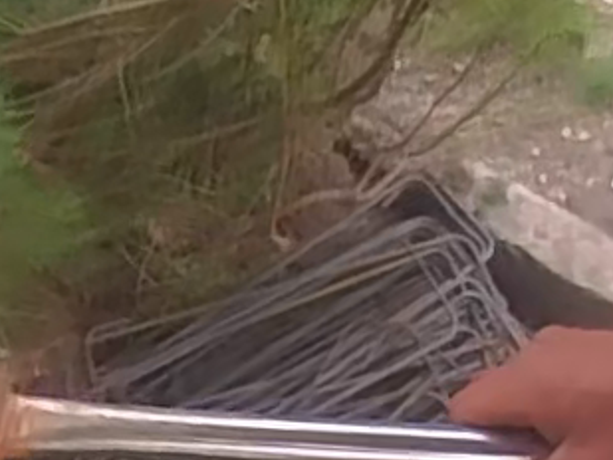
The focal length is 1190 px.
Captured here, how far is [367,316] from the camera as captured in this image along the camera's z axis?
1.417 metres

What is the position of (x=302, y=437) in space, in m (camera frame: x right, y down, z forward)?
(-0.002, 0.084, 0.481)

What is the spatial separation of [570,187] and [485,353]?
305 millimetres

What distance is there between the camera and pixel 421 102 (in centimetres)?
154.5

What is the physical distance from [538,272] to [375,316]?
0.218 m

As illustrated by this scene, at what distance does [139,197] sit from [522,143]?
51.9 cm

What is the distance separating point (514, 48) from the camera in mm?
1639

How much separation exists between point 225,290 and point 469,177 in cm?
34.7

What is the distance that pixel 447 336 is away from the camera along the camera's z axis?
1.396 m

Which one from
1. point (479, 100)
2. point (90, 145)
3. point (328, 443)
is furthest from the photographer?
point (479, 100)

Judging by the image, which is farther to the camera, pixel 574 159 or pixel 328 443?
pixel 574 159

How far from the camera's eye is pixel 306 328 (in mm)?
1418

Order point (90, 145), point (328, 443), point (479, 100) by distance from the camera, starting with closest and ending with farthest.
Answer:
point (328, 443)
point (90, 145)
point (479, 100)

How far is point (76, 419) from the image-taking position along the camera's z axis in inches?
18.91

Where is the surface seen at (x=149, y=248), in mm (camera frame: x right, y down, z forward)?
(-181, 22, 1390)

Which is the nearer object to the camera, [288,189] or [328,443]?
[328,443]

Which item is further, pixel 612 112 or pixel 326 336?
pixel 612 112

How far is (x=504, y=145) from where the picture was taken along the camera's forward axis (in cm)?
154.4

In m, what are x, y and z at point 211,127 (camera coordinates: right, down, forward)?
(-0.113, -0.122, 1.433)

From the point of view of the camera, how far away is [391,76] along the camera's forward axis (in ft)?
5.019

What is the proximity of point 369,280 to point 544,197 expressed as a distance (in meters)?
0.275

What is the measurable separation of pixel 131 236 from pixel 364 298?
0.930ft

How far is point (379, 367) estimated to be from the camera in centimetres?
139.7
